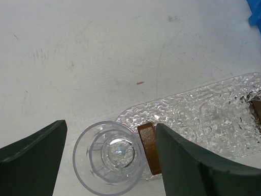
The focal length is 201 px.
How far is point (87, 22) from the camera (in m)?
0.37
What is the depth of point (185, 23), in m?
0.34
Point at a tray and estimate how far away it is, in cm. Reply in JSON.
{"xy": [199, 117], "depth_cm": 30.7}
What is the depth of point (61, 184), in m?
0.32
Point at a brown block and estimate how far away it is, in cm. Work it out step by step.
Position in the image: (149, 147)
Opposite edges: (144, 123), (159, 173)
Size in the image = √((159 - 144)² + (173 - 123)²) = 52 px
Physical size ≈ 5.8 cm
Distance from the camera = focal length × physical size / size in the image = 201 × 5.8 / 52 = 22.4 cm
